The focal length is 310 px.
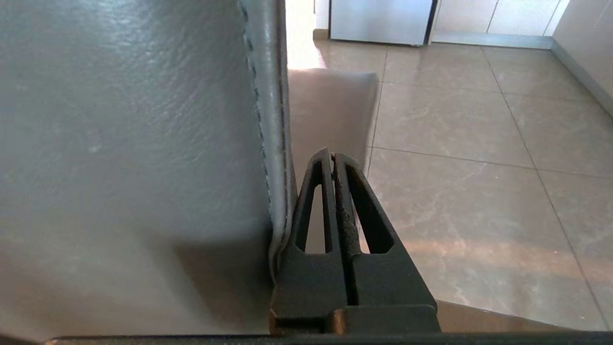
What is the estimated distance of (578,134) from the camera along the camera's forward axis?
1.31m

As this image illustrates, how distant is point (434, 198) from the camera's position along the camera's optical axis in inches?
41.81

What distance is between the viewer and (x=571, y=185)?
1.09m

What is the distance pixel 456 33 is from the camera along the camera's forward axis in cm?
198.5

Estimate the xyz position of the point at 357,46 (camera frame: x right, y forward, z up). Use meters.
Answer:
(0.323, 2.032, 0.842)

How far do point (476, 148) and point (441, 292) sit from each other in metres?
0.70

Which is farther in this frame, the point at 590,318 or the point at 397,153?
the point at 397,153

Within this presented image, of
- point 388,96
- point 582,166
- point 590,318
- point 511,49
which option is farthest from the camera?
point 511,49

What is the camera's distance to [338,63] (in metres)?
1.82

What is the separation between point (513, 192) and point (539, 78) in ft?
3.36

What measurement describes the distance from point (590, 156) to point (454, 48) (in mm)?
1110

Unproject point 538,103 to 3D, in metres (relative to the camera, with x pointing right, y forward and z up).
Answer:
(1.130, 1.503, 0.347)

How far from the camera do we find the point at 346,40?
2.11 metres

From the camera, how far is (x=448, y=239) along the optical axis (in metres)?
0.93

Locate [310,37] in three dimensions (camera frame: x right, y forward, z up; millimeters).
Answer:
(10, 2095, 927)

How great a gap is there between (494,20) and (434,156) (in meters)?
1.27

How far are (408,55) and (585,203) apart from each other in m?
1.27

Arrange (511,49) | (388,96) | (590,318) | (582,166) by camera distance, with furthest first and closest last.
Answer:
(511,49), (388,96), (582,166), (590,318)

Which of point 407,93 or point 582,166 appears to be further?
point 407,93

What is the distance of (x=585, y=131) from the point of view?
4.346ft

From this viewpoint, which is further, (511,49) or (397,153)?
(511,49)

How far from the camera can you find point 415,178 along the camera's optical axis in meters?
1.14

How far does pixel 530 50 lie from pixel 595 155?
1.10 m
